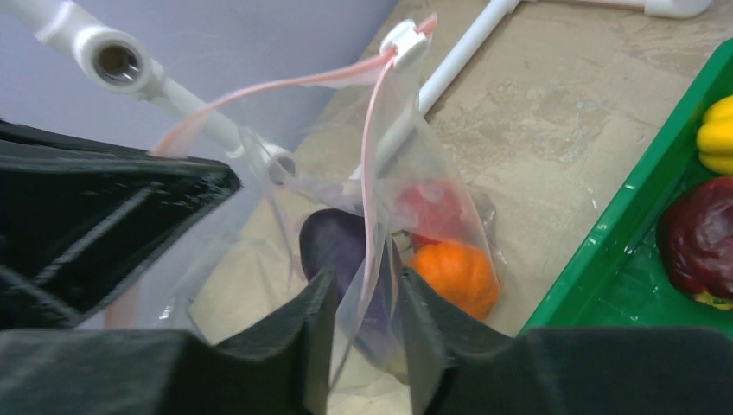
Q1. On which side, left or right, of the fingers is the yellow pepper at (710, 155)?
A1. Right.

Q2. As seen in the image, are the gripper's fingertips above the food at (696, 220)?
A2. No.

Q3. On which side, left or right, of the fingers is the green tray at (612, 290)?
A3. Right.

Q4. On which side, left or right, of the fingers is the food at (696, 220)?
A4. Right.

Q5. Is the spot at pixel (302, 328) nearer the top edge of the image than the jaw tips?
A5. No.

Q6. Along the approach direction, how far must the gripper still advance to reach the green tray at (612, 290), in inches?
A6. Approx. 3.0 inches.

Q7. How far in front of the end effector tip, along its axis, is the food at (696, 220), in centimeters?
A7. Approx. 7.2 centimeters.

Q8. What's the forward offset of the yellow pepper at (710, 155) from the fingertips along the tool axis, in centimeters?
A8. Approx. 13.5 centimeters.

